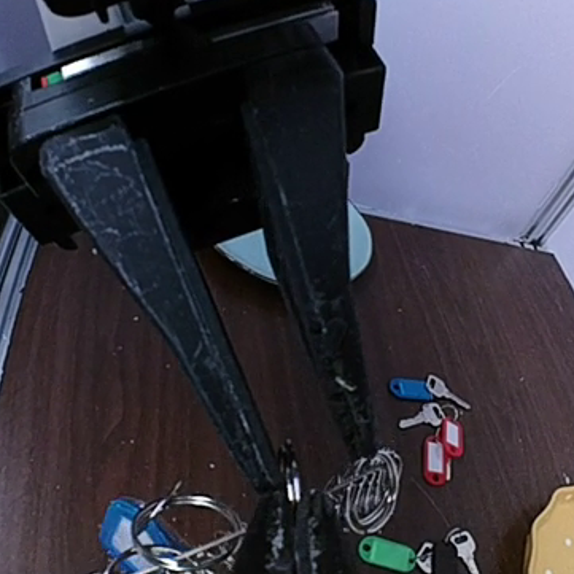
If a hand at the photo's centre retreats from the blue-tagged key at pixel 404,388, does it go left or right?
a. right
b. left
Answer: b.
When the green-tagged key at pixel 380,552 is dragged toward the photo's centre, which side of it trails, left or right?
a. left
b. right
Answer: b.
With y measured downward from the top of the image, whose center has the higher y number, the green-tagged key at pixel 380,552 or the blue-tagged key at pixel 404,388?
a. the blue-tagged key
b. the green-tagged key
Answer: b.
A scan reads the image's pixels row by row starting from the bottom. Which does it reach first, the blue-tagged key at pixel 404,388 or the green-tagged key at pixel 380,552?
a. the blue-tagged key
b. the green-tagged key
Answer: b.
If the blue-tagged key at pixel 404,388 gets towed away from the middle of the image, which side goes first, left or right?
a. left
b. right
Answer: b.
